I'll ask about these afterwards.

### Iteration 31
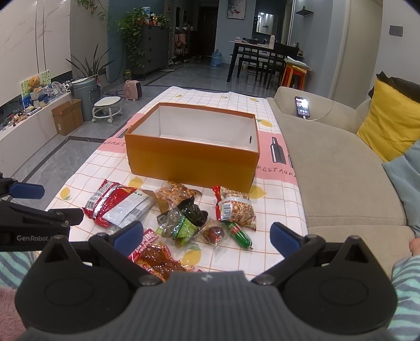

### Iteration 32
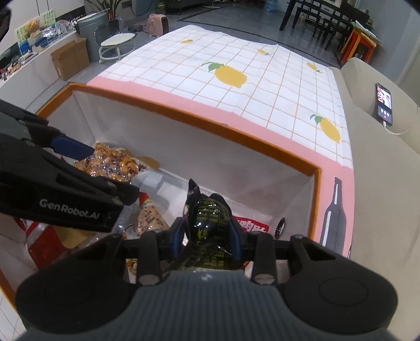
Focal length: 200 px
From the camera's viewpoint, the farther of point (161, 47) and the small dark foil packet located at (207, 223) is point (161, 47).
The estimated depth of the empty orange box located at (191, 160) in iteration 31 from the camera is 411 mm.
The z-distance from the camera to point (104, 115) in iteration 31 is 1620 mm.
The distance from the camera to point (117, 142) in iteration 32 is 247 mm.
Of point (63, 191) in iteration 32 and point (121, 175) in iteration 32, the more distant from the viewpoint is point (121, 175) in iteration 32.
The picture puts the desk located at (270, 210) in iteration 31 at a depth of 416 mm.
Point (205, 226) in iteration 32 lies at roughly 125 mm from the camera.
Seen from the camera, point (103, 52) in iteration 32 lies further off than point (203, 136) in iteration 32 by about 938 mm.
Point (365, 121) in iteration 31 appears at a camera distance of 821 mm.
